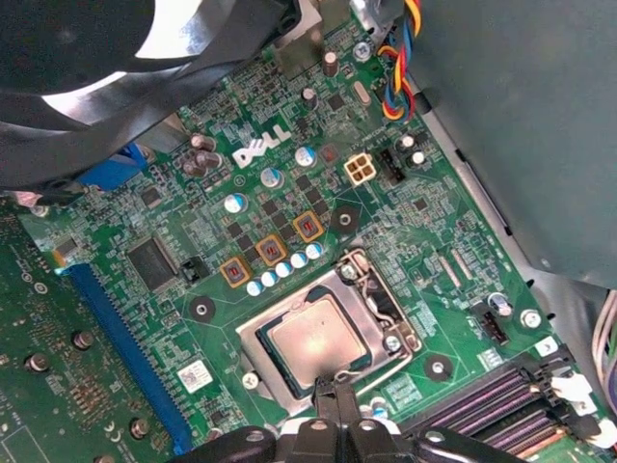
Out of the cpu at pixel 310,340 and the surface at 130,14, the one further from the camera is the cpu at pixel 310,340.
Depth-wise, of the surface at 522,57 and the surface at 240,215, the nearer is the surface at 522,57.
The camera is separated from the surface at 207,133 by 168 millimetres.
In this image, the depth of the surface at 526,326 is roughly 160 millimetres.
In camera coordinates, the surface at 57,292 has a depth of 153 millimetres.
